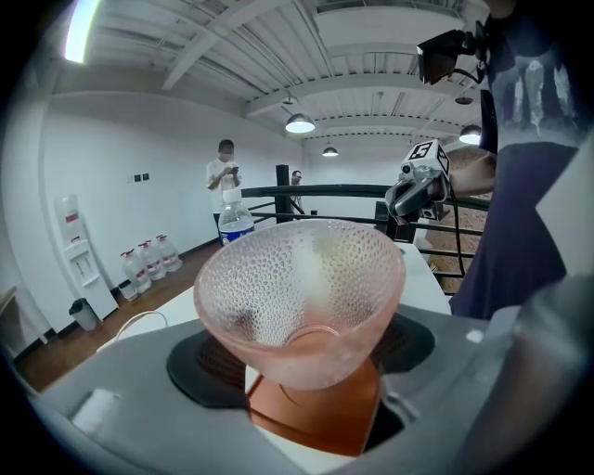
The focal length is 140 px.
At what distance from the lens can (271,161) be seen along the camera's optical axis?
3.38m

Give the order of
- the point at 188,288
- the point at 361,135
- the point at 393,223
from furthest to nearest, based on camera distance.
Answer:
the point at 361,135 → the point at 188,288 → the point at 393,223

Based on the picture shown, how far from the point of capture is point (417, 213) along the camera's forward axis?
258mm

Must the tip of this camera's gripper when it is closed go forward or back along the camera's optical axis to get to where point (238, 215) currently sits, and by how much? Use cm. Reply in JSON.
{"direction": "forward", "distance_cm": 11.0}

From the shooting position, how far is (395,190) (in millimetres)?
255

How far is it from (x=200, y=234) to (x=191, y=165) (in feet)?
3.76

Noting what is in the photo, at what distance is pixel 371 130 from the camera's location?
3583 millimetres

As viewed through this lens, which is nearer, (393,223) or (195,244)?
(393,223)

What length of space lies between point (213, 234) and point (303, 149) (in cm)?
433.1

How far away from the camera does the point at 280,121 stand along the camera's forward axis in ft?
10.41

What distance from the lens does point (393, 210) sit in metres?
0.22

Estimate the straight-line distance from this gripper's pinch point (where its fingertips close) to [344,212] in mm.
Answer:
4613

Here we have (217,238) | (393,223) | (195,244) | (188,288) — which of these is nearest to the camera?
(393,223)

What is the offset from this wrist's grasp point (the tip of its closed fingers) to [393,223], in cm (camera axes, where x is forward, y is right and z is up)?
(74.1, 62.4, 13.7)

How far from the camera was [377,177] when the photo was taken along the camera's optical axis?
418.1 centimetres

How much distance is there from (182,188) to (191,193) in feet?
0.55

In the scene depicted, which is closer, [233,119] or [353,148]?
[233,119]

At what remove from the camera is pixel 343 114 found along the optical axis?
2884 millimetres

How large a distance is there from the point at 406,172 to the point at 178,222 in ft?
8.48

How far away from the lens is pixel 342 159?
443.2cm

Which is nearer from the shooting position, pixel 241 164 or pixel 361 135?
pixel 241 164

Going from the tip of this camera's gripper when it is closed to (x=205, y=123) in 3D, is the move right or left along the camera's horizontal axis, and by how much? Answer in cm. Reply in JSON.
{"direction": "left", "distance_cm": 163.9}

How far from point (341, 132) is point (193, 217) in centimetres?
483.6

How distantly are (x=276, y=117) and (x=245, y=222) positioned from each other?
410.6cm

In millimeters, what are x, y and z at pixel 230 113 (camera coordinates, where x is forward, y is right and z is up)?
(2070, -1376, 2398)

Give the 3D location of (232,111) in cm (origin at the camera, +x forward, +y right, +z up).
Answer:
(209.0, -135.8, 246.8)

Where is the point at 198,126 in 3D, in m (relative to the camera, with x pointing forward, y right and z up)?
(1.661, -1.695, 1.804)
